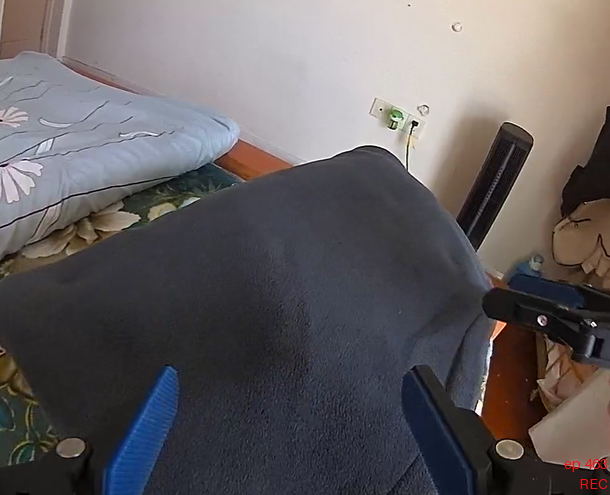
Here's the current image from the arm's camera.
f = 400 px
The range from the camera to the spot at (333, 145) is 1.89 metres.
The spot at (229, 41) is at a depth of 1.91 metres.
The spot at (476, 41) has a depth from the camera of 1.36 metres.
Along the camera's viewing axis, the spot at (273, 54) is 1.83 metres out.
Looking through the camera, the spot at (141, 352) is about 0.15 metres away.
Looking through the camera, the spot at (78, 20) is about 2.40 metres away.
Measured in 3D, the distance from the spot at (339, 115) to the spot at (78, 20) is 2.34 metres.
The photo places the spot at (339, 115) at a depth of 1.80 metres.
